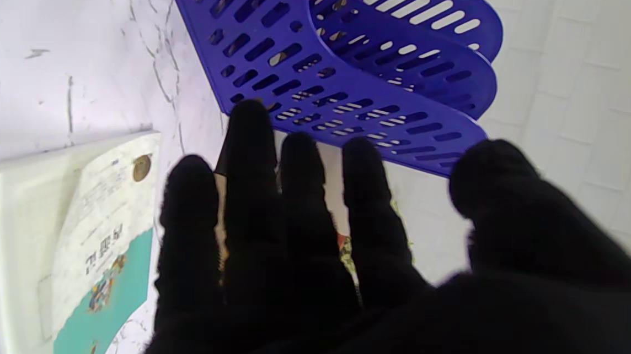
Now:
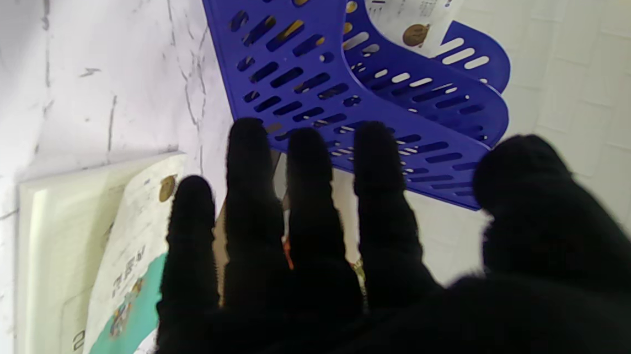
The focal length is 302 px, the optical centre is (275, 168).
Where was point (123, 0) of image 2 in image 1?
out of view
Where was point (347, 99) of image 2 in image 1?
[322, 71]
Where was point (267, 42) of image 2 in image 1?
[234, 12]
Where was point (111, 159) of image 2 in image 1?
[74, 141]
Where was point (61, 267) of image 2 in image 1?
[34, 246]
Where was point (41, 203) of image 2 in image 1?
out of view
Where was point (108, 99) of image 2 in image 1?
[63, 81]
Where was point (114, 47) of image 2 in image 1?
[63, 25]
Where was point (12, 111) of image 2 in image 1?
out of view
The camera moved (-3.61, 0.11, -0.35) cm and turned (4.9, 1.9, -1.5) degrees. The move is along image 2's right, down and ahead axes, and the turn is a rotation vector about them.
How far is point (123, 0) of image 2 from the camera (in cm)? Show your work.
In image 1: out of view, so can't triangulate
Depth by eye ≈ 20.4 cm
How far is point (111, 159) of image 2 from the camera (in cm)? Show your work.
In image 1: (74, 141)
Lens distortion: small
Corrected for the turn = (74, 141) rotated by (-4.9, -1.9, 1.5) degrees = (61, 161)
Shift in x = 61 − 111 = -50 px
Pixels from centre = 61 − 275 = -214 px
Depth = (focal length × move right − pixels from centre × move ahead) ÷ shift = (302 × (-3.61) − (-214) × (-0.35)) ÷ (-50) = (-1090.22 − 74.9) ÷ (-50) = -1165.12 ÷ (-50) = 23.3 cm
